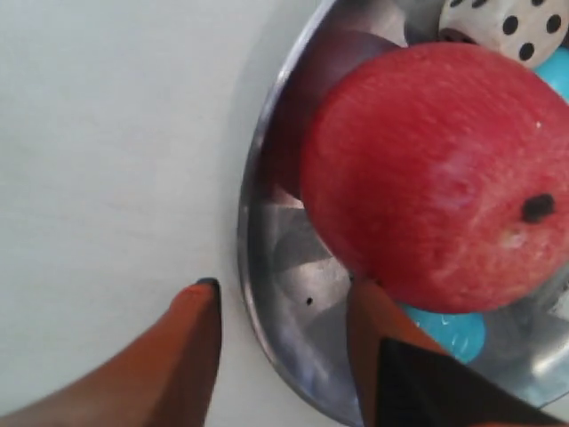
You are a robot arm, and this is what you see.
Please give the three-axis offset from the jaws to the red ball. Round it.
4 cm right, then 4 cm up, then 0 cm forward

